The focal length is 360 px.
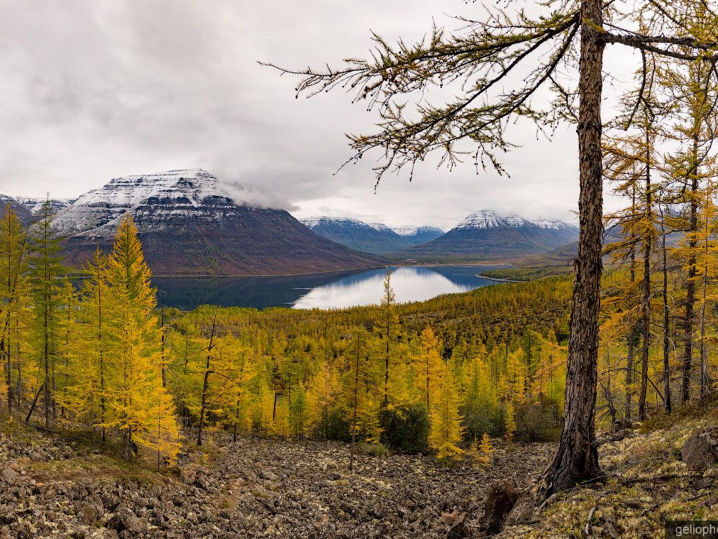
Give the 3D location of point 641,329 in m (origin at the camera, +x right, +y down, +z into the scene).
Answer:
(11.42, 2.42, 14.25)

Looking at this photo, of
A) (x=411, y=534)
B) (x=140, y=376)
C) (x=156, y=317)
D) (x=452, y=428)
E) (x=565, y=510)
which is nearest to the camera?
(x=565, y=510)

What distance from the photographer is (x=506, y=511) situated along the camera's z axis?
7.81 metres

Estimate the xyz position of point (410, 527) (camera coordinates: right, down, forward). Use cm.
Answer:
(178, 887, 1230)

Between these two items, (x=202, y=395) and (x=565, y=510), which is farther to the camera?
(x=202, y=395)

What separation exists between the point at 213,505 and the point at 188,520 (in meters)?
2.08

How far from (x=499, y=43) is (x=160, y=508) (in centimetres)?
1581

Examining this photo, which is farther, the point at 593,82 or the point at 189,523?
the point at 189,523

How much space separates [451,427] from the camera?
76.5ft

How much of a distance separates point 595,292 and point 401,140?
4.01 metres

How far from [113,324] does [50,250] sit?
653cm

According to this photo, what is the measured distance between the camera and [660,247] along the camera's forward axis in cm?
1254

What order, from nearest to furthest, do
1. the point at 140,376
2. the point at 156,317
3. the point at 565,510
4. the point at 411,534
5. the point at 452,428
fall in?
the point at 565,510 → the point at 411,534 → the point at 140,376 → the point at 156,317 → the point at 452,428

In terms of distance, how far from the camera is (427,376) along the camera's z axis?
28.1 metres

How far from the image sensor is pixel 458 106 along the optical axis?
5.69 meters

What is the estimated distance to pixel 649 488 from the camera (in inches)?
208

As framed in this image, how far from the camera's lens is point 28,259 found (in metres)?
20.2

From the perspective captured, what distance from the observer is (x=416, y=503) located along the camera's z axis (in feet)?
49.7

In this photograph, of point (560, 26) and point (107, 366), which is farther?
point (107, 366)

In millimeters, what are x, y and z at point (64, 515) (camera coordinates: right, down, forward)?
(-8069, 6741, 10051)

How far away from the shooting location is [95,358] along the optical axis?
670 inches

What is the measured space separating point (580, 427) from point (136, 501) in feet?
44.9

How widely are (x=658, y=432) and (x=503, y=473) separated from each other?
46.8ft
